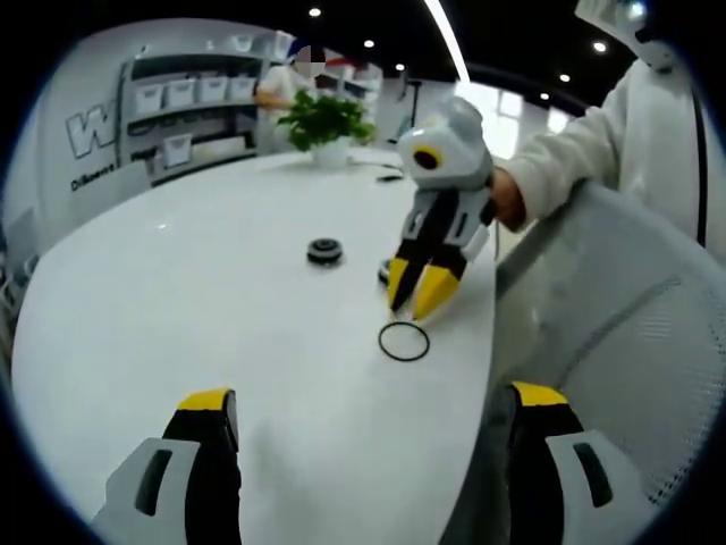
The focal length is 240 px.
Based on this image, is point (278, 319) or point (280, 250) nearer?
point (278, 319)

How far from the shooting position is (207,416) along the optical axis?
6.5cm

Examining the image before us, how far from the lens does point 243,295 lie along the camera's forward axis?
22.4cm

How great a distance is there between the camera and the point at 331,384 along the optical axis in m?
0.160

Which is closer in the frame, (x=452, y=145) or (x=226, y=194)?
(x=452, y=145)

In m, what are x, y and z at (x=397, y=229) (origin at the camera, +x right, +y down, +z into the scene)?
(0.048, -0.081, 0.394)

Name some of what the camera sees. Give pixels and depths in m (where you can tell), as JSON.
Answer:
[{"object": "strip light", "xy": [448, 39]}, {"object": "green potted plant", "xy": [326, 118], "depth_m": 0.687}]

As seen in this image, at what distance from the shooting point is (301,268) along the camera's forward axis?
0.275 meters

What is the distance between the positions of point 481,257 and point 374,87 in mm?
4752

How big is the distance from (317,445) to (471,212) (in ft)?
0.698

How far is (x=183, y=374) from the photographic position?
0.139 m

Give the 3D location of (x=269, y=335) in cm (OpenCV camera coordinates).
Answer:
(-8.4, 4.8, 18.9)

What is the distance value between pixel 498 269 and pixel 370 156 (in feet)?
3.823

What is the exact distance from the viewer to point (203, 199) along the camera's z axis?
18.94 inches

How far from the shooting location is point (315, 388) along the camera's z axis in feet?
0.511

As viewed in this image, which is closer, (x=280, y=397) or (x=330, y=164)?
(x=280, y=397)

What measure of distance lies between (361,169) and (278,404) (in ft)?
2.840

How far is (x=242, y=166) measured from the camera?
2.831ft
